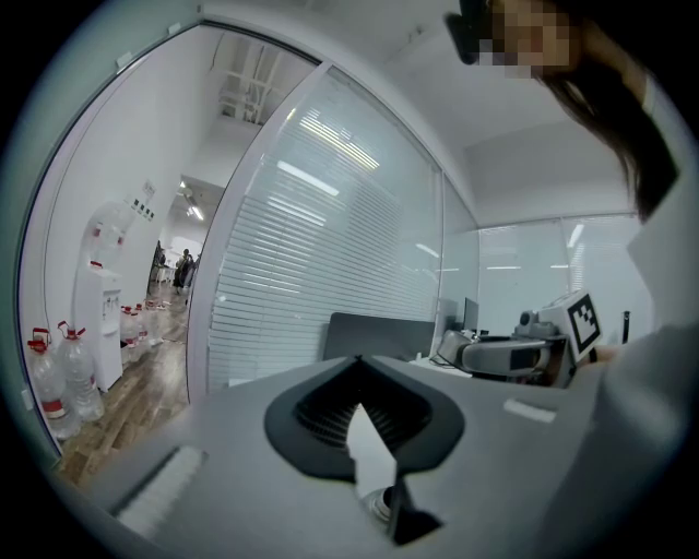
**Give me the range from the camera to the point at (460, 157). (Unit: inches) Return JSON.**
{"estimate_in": 62.7}

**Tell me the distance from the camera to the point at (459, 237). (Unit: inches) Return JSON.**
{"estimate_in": 54.9}

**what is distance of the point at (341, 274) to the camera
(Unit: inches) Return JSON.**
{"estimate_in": 25.1}

